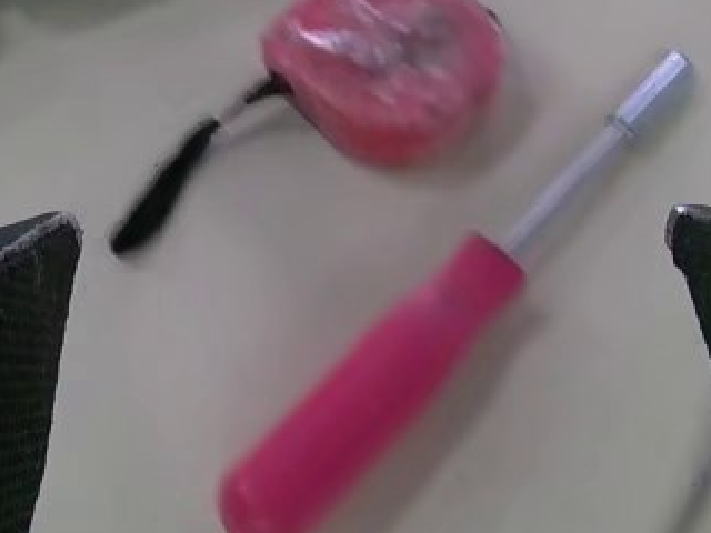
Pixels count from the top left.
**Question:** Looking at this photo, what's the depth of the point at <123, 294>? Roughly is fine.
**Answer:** 206mm

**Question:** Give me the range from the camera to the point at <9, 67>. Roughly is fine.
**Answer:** 228mm

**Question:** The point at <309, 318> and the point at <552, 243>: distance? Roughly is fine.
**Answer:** 64mm

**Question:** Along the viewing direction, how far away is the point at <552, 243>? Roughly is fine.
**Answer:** 220mm

